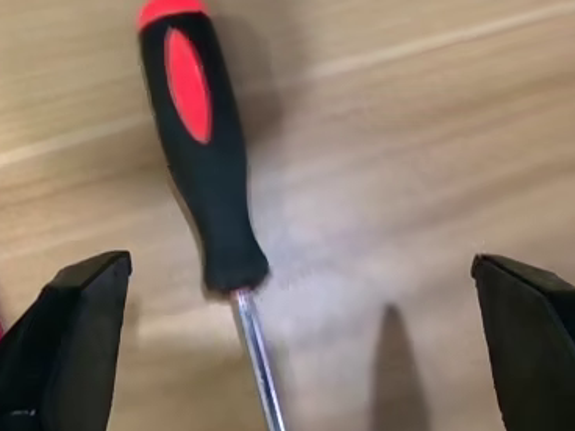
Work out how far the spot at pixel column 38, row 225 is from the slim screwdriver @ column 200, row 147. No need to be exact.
~56 millimeters
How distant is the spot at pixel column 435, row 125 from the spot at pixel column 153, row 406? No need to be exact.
Just about 116 millimeters.
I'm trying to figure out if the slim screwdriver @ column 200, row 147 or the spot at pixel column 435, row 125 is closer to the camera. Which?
The slim screwdriver @ column 200, row 147, I think.
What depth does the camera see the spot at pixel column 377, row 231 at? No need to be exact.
I'd say 182 millimeters.
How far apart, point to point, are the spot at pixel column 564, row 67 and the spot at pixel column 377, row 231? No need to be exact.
79 millimeters
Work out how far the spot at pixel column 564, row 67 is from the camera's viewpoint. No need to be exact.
About 196 millimeters.
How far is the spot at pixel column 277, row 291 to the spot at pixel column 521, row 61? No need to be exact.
104 millimeters
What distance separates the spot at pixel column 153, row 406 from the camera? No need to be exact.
Depth: 168 millimeters.
